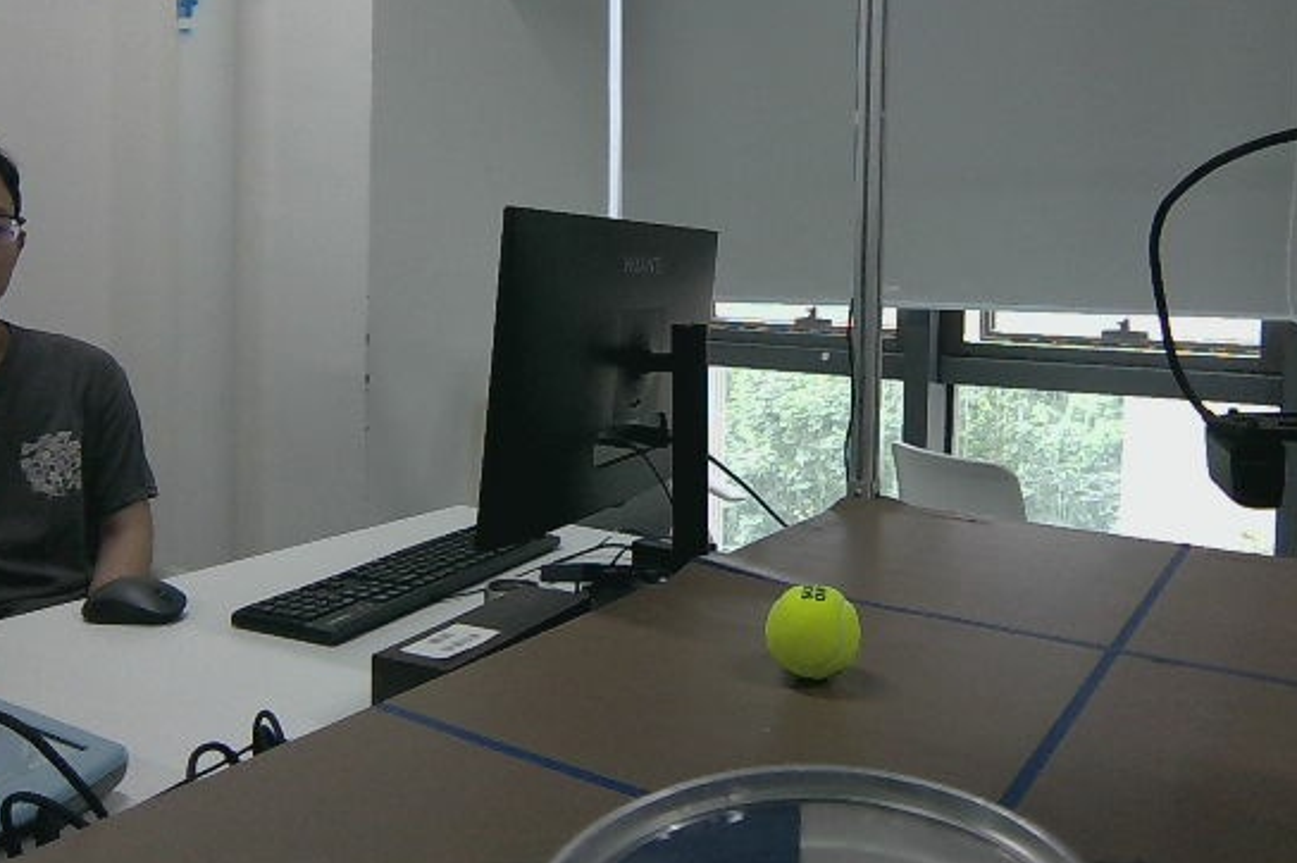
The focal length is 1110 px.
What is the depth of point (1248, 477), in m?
0.523
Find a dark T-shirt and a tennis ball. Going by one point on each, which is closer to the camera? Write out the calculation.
Dark T-shirt: at (56, 437), depth: about 158.9 cm
Tennis ball: at (814, 623), depth: about 78.4 cm
Depths: 78.4 < 158.9
Answer: tennis ball
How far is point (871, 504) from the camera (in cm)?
136.8
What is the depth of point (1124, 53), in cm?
244.5
